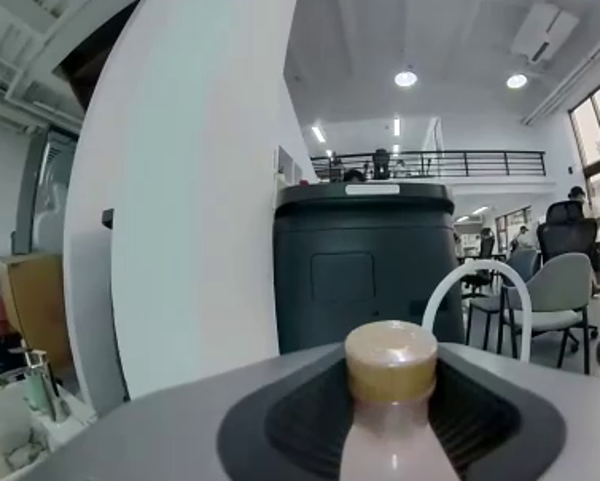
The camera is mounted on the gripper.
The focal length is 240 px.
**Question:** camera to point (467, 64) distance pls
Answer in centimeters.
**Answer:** 348.4 cm, roughly.

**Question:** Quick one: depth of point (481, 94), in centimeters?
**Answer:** 404.1 cm from the camera.

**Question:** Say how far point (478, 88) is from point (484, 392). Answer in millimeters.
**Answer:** Close to 6587 mm.

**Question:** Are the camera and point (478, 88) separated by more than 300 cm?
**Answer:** yes

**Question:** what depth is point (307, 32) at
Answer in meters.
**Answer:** Point (307, 32) sits about 3.864 m away.

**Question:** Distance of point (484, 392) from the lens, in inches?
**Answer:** It's roughly 2.2 in from the lens.

